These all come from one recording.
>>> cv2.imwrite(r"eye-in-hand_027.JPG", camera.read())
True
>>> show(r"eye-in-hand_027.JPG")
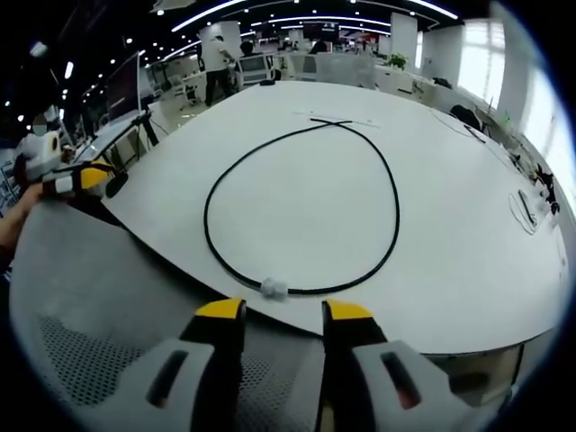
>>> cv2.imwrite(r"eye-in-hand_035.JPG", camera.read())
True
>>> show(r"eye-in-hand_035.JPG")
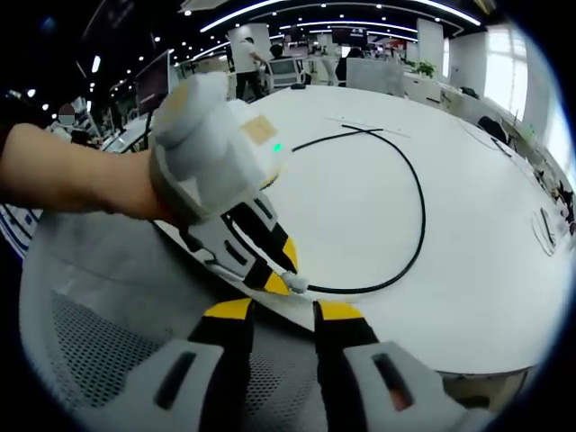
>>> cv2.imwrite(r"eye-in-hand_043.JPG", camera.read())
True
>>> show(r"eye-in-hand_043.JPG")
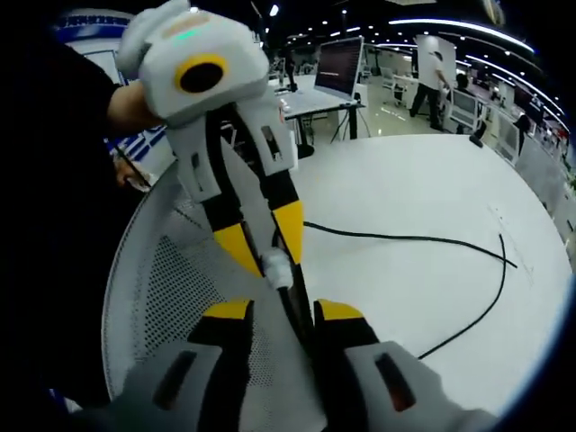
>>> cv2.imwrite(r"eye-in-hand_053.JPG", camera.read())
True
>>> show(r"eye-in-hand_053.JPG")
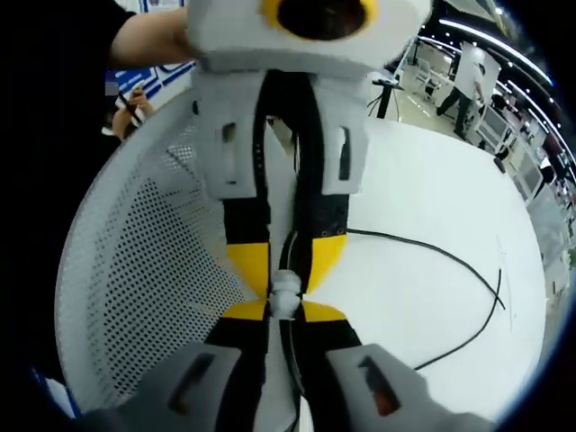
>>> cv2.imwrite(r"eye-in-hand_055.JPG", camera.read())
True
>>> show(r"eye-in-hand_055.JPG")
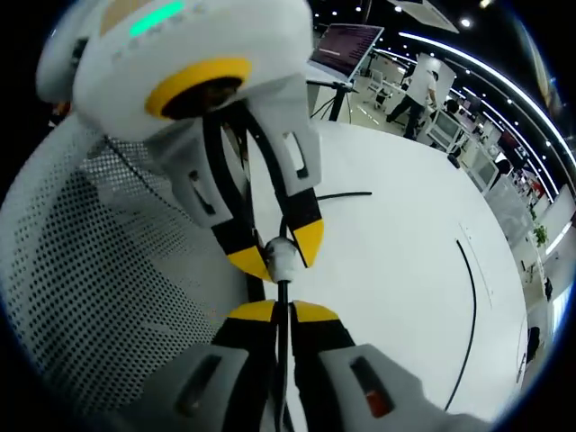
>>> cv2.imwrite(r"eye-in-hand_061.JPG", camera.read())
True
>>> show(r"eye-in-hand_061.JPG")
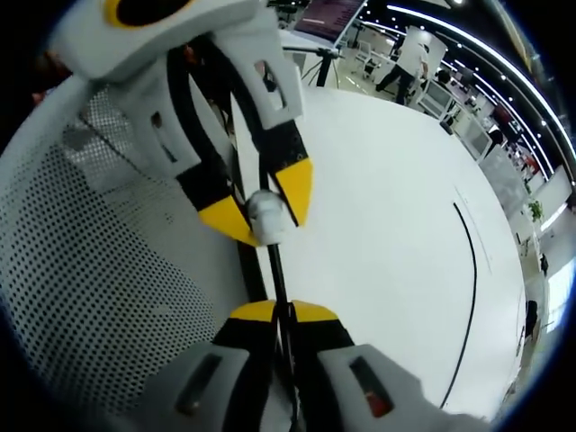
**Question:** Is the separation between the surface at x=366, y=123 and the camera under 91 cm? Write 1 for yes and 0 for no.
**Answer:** 1

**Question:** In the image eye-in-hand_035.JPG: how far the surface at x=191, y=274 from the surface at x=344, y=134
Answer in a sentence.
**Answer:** I get 49.3 cm.

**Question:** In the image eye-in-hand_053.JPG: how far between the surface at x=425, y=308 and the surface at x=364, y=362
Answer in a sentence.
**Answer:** The distance is about 27.5 cm.

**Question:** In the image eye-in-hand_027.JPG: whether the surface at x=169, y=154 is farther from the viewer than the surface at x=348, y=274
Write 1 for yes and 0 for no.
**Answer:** 1

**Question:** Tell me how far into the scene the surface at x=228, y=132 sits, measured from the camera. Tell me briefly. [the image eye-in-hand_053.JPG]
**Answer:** 7.3 cm or so.

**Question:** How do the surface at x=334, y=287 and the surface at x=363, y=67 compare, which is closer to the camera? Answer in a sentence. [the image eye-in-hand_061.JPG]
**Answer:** It's the surface at x=334, y=287.

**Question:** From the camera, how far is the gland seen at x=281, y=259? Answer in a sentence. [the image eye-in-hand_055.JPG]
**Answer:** It's roughly 11.1 cm from the lens.

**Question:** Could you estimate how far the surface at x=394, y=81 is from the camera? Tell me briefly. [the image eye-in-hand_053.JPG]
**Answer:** Maybe 38.9 cm.

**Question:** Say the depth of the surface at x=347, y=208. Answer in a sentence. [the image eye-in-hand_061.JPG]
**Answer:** The camera is 26.7 cm from the surface at x=347, y=208.

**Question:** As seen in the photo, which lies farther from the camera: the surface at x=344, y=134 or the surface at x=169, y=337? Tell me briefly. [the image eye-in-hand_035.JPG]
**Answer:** Probably the surface at x=344, y=134.

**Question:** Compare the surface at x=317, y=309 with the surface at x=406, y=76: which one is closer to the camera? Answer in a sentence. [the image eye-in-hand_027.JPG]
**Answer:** That would be the surface at x=317, y=309.

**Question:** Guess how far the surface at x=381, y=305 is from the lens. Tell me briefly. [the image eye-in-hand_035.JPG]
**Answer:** About 19.3 cm from the camera.

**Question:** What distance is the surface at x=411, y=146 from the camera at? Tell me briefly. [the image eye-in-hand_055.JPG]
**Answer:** 62.7 cm, roughly.

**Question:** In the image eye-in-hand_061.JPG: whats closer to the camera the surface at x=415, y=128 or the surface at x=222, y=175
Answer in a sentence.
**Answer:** The closer one is the surface at x=222, y=175.

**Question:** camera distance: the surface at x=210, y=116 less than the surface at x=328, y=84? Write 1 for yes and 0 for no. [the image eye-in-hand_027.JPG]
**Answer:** 1

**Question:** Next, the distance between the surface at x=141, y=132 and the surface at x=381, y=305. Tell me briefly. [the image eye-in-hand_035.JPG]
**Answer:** Close to 75.1 cm.

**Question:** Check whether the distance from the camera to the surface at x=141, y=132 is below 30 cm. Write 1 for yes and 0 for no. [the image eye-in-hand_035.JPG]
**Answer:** 0

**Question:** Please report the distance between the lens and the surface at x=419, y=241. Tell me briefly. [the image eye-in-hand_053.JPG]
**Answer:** About 28.3 cm from the camera.

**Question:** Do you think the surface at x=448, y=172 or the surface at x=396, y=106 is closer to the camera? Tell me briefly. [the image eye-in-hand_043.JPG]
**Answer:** Closer: the surface at x=448, y=172

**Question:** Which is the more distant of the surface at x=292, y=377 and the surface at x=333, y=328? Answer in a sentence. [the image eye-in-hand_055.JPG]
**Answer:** The surface at x=292, y=377 is farther.

